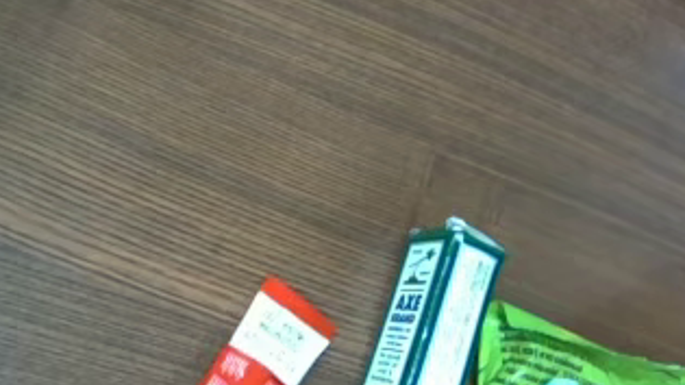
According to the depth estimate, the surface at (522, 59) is 0.343 m from the camera.
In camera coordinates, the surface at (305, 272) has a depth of 0.281 m.
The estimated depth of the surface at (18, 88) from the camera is 0.246 m.
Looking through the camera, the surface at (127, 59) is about 0.265 m away.
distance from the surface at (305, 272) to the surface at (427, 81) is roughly 0.102 m
